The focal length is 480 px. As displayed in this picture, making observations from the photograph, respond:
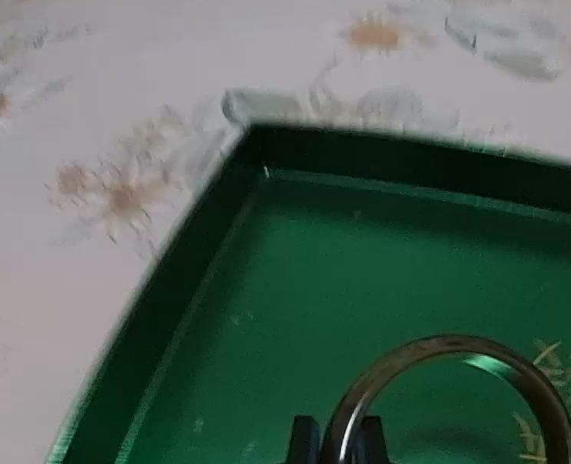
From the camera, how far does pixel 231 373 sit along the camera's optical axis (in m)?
0.172

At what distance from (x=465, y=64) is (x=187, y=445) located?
0.314 metres

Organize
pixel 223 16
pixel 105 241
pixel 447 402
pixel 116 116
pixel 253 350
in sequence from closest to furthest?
pixel 447 402 → pixel 253 350 → pixel 105 241 → pixel 116 116 → pixel 223 16

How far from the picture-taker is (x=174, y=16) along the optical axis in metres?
0.475

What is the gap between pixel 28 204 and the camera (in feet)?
0.875

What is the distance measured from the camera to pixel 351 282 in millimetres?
195

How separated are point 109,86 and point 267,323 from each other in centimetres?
27.7

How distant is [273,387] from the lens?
16.5cm

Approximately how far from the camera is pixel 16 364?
18.6 cm

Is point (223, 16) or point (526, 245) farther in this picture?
point (223, 16)

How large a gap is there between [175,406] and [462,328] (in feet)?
0.374

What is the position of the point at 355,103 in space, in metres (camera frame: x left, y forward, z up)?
(-0.042, 0.288, 0.082)

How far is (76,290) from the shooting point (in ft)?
0.695

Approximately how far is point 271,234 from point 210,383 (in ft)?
0.256

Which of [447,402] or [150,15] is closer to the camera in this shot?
[447,402]

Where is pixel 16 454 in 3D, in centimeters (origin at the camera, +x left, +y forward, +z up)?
(11.3, 15.6, -8.4)

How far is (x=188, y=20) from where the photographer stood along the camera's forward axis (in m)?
0.454
